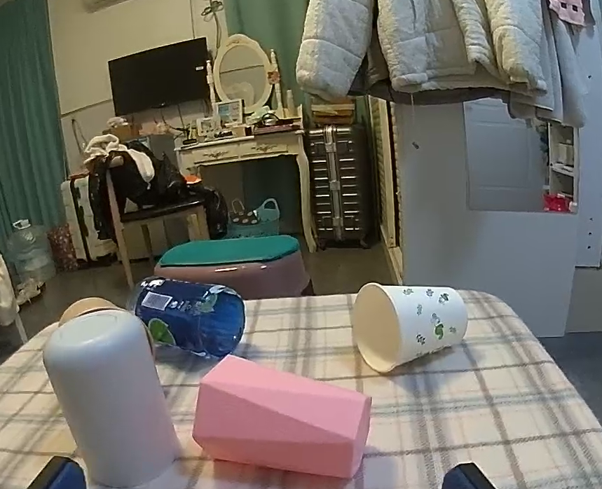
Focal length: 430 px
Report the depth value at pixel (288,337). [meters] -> 0.417 m
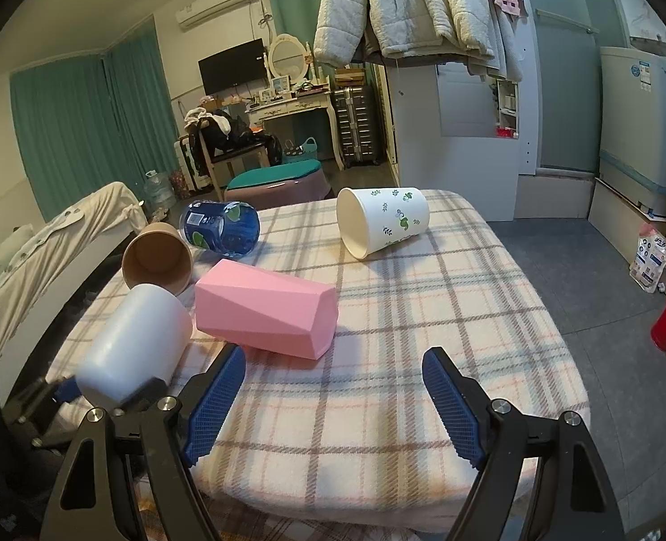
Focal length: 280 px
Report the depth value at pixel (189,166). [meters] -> 2.438 m
